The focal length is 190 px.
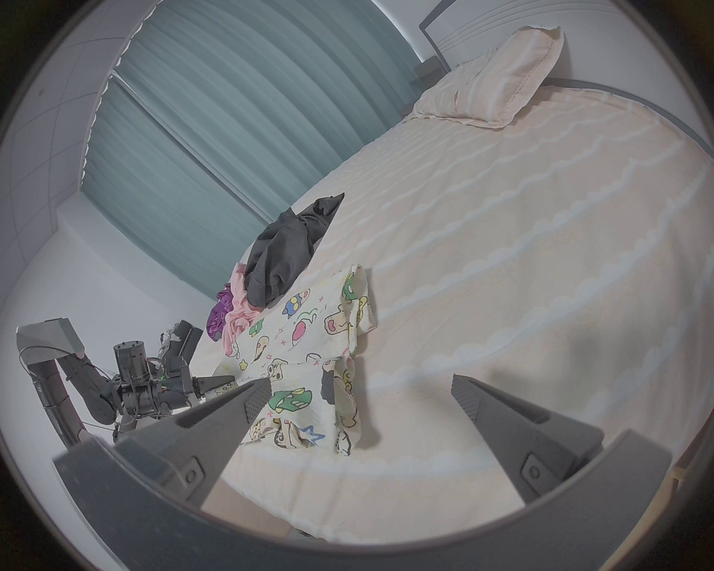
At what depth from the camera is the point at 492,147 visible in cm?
25.5

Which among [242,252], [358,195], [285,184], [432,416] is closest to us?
[432,416]

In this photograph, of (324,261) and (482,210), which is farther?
(324,261)

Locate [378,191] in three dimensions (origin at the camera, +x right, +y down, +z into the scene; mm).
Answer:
(51, -226, 432)

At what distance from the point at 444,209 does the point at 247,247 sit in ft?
6.660

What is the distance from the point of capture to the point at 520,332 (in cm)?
11.6

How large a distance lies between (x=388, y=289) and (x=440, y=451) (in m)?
0.173

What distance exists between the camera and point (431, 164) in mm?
349

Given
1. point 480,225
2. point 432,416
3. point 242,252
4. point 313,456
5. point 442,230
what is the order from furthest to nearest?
point 242,252 > point 442,230 > point 480,225 > point 313,456 > point 432,416

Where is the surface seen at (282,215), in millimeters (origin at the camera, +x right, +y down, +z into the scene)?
(-268, -258, 648)

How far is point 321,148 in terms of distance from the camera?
4.109ft

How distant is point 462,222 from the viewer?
0.214m

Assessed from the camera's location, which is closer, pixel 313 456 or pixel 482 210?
pixel 313 456

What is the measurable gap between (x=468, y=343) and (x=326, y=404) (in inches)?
4.99

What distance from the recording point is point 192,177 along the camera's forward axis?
1.243 m

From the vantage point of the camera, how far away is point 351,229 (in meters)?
0.398

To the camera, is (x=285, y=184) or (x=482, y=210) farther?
(x=285, y=184)

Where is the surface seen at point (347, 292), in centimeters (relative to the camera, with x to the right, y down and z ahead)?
(-1.1, 0.8, 23.5)

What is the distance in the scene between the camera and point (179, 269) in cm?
191.6

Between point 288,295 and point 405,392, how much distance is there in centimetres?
33.6

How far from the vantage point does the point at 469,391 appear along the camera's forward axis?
79 mm

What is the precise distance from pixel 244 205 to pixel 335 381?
1.871 meters

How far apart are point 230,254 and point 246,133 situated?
1.229 metres
